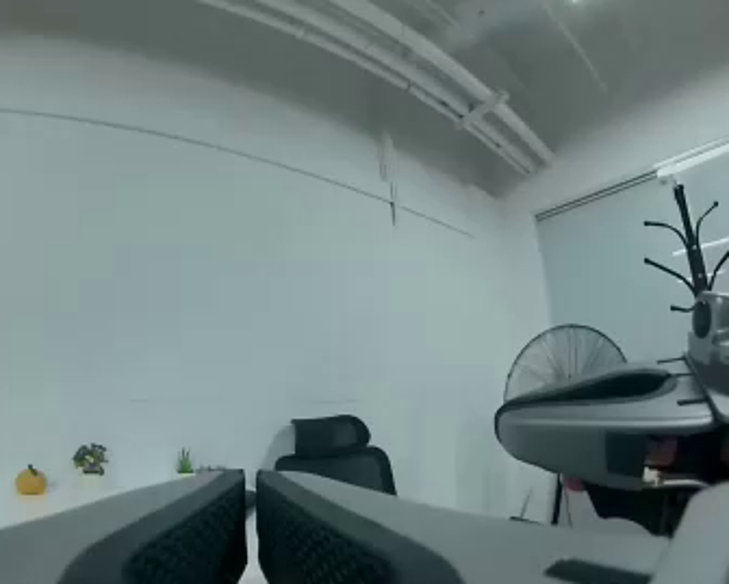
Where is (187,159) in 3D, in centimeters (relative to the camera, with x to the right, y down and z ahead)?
(-71.3, -58.5, 120.3)

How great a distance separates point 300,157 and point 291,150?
56mm

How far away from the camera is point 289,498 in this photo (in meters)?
0.088

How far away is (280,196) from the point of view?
4.866ft

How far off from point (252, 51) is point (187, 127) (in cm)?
79.5

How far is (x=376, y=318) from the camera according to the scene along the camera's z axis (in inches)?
67.30

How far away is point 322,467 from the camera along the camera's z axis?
44.50 inches

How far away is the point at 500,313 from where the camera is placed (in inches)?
103.28

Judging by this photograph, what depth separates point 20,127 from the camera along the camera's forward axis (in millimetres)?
735

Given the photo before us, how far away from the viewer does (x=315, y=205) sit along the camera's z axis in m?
1.613

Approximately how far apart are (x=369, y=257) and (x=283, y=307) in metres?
0.610

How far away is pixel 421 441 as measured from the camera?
1777 mm

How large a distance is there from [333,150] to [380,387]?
1299 millimetres

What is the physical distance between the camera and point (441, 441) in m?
1.896

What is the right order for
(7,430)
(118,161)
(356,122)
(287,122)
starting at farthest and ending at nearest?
(356,122)
(287,122)
(118,161)
(7,430)

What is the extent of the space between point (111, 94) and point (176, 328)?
3.582ft

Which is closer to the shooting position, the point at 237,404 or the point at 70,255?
the point at 70,255

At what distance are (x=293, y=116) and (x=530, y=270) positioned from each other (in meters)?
2.228

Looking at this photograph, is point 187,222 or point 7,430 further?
point 187,222

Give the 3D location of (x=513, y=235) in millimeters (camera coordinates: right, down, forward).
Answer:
(1320, -493, 2981)

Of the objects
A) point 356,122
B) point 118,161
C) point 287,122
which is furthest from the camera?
point 356,122

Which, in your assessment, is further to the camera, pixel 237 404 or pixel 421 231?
pixel 421 231

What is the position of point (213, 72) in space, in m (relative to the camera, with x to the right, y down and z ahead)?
(-0.691, -1.158, 1.402)
